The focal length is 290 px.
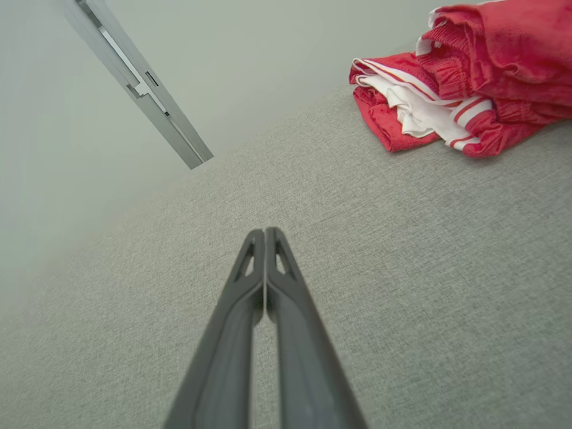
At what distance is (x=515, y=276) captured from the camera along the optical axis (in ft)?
0.545

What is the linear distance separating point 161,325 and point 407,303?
0.188 m

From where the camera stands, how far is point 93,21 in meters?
0.555

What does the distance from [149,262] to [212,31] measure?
540 millimetres

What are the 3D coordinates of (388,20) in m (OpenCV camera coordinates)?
(0.229, -0.436, 0.674)

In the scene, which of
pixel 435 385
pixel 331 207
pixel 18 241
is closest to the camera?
pixel 435 385

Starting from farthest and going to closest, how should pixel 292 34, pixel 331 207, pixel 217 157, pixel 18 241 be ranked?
pixel 18 241
pixel 292 34
pixel 217 157
pixel 331 207

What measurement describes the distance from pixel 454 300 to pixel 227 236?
0.184 meters

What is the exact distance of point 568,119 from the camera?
214mm

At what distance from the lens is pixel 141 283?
28.6cm

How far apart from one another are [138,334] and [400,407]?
0.205 meters

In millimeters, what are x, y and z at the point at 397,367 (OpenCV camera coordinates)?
(58, 81, 160)

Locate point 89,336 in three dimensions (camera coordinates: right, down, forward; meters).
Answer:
(-0.191, 0.120, 0.266)

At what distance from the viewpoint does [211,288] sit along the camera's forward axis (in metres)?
0.241

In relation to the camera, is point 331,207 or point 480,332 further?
point 331,207

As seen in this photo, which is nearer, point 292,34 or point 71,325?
point 71,325

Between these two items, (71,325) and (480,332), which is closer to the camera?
(480,332)

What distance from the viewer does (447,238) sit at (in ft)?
0.632

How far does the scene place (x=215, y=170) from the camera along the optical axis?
0.402 meters

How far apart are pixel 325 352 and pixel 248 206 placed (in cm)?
24.2

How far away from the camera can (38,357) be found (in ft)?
0.926

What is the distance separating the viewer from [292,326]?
0.224 ft

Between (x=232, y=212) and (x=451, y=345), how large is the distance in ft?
0.700
